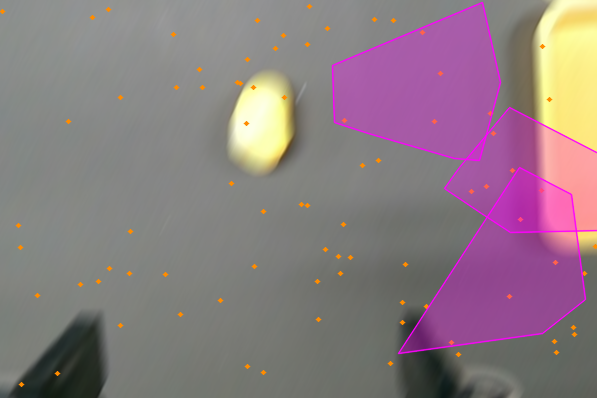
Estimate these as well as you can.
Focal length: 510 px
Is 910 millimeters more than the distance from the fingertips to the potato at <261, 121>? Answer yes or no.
yes
